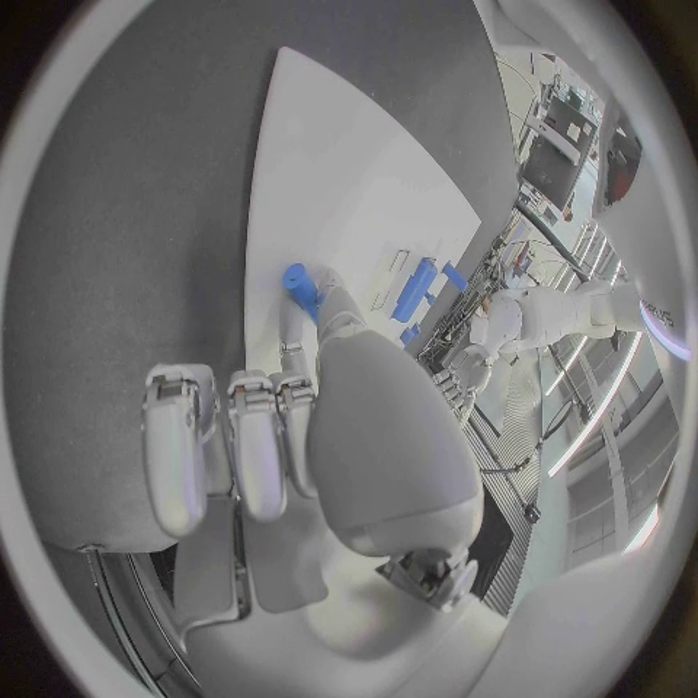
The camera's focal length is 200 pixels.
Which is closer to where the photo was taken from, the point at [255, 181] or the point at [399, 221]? The point at [255, 181] is in front.
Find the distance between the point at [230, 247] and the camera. Maybe 8.3 cm.
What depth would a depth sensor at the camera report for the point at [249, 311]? Its depth is about 11.1 cm.
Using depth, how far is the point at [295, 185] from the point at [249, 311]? Approximately 6.4 cm.
